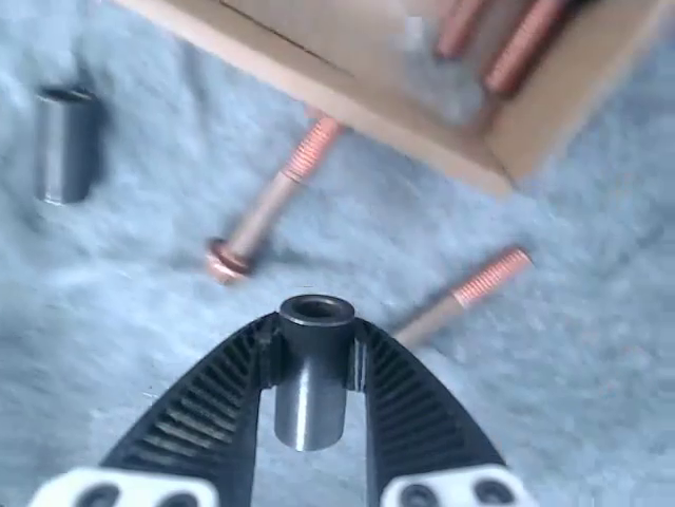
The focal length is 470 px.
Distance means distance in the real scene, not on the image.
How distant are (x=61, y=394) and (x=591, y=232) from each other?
229mm

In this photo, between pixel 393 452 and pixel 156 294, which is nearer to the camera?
pixel 393 452

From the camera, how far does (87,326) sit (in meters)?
0.197

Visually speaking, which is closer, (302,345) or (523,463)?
(302,345)

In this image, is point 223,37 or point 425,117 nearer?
point 223,37

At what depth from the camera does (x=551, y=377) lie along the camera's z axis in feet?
0.648

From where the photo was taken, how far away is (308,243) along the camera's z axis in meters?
0.179

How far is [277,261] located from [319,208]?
27mm

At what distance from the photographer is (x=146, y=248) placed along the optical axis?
18.3 cm

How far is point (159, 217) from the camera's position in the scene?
0.178 meters

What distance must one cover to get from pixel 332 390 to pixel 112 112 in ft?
0.401

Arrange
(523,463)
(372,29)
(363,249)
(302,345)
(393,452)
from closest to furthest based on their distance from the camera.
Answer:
(393,452) < (302,345) < (372,29) < (363,249) < (523,463)

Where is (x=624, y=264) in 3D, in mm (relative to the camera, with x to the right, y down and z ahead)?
(102, 4, 176)

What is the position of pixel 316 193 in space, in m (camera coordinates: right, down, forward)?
(-0.011, -0.022, 0.171)

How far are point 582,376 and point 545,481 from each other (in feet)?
0.197

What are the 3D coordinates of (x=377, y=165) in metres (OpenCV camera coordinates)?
(0.010, -0.031, 0.166)

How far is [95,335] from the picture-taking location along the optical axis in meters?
0.199

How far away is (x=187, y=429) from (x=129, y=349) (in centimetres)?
13.2

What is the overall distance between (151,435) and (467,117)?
129 millimetres

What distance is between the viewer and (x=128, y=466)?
0.075 metres

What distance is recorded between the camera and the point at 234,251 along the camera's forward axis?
0.179m

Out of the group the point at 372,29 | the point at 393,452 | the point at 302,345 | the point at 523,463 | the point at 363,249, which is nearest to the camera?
the point at 393,452

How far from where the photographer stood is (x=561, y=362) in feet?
0.637
